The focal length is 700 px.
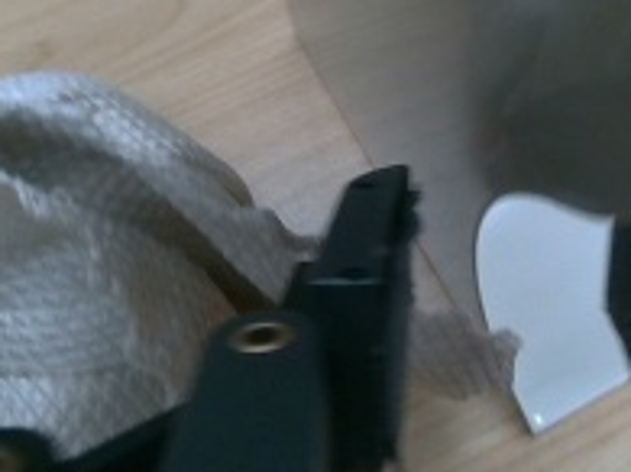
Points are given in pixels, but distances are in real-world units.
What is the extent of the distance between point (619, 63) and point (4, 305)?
0.11m

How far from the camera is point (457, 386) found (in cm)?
15.5

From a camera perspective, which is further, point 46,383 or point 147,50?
point 147,50

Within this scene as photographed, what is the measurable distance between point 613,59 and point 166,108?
167mm

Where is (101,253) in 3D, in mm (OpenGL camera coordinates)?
(-37, -3, -136)

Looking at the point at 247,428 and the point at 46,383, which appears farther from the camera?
the point at 46,383

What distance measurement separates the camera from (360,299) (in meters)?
0.08

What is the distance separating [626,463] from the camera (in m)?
0.16

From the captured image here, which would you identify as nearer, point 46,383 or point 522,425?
point 46,383

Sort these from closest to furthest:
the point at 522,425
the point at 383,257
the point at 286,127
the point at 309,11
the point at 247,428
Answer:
the point at 247,428 → the point at 383,257 → the point at 522,425 → the point at 309,11 → the point at 286,127

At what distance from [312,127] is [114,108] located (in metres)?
0.07

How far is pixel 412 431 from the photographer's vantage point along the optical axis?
16.8cm

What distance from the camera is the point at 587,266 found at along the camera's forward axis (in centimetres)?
17.6

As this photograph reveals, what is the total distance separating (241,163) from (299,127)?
1.9cm

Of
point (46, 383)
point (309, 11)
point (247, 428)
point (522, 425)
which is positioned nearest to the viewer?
point (247, 428)

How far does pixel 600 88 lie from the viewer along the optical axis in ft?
0.22

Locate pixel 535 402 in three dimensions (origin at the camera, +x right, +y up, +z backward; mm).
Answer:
(53, -40, -166)

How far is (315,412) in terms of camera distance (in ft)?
0.21

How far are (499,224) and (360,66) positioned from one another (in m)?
0.06

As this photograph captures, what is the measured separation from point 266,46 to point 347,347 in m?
0.16

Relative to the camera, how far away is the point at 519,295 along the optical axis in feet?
0.58

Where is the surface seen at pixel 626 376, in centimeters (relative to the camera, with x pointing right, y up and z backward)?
(7.6, -3.5, -16.5)

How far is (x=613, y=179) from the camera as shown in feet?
0.24
